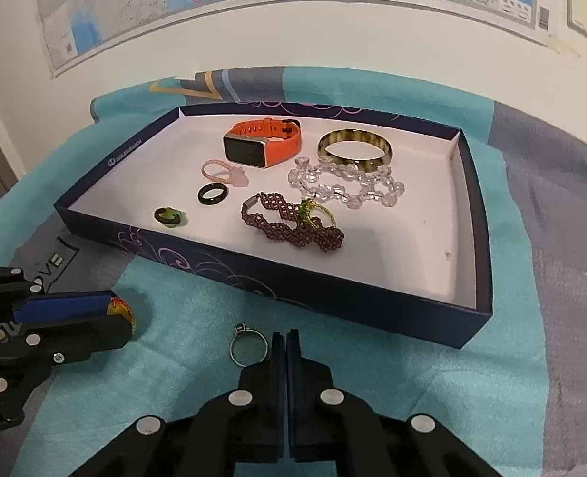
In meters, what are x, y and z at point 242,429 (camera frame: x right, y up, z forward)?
(-0.013, -0.050, 0.064)

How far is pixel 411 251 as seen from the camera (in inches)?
6.19

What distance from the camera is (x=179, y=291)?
0.492 feet

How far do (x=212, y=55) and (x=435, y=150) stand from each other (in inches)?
12.79

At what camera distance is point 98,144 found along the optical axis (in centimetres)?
34.4

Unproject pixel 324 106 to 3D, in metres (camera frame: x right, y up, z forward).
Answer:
(0.029, 0.121, 0.247)

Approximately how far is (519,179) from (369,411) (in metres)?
0.25

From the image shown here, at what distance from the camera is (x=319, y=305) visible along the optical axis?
0.13 meters

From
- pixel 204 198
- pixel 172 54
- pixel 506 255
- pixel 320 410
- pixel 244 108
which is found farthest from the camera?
pixel 172 54

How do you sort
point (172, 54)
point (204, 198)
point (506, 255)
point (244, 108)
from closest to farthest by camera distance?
point (506, 255) → point (204, 198) → point (244, 108) → point (172, 54)

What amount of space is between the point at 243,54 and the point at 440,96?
255 mm

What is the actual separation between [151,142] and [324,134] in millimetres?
177

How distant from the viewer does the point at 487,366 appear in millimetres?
104

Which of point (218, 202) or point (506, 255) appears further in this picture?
point (218, 202)

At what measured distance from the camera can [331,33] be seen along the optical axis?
28.3 cm

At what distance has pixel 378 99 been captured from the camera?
29.9 cm

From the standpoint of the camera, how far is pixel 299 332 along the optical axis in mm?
129

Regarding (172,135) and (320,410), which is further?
(172,135)

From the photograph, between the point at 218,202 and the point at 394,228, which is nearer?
the point at 394,228

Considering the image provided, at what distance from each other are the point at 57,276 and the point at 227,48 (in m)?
0.35

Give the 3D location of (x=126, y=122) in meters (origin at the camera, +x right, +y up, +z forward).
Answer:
(-0.273, 0.201, 0.400)

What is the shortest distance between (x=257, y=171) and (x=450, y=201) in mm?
147

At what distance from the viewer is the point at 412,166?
0.715 ft
